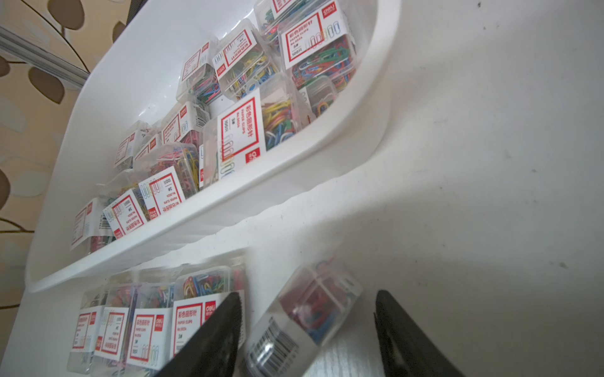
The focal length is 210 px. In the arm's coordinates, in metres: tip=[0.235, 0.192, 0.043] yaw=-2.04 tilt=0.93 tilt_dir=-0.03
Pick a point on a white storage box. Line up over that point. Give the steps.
White storage box: at (129, 90)
Going straight down, the gripper lands at: (338, 296)
Error right in the picture ≈ -0.278 m
Error up in the picture ≈ 0.226 m
Picture right, in the arm's axes = (cos(yaw), sin(yaw)) = (cos(-2.04), sin(-2.04)) = (-0.452, -0.892)
Picture up, in the arm's axes = (-sin(yaw), cos(yaw)) = (0.892, -0.452)
Move = error right · picture right + error up · picture up = -0.278 · (-0.452, -0.892) + 0.226 · (0.892, -0.452) = (0.327, 0.146) m
Target = tip + move = (0.235, 0.192) + (0.327, 0.146) = (0.562, 0.338) m
Length of the move = √(0.327² + 0.146²) = 0.358 m
Already lined up (within 0.02 m)? 0.358 ≥ 0.02, so no
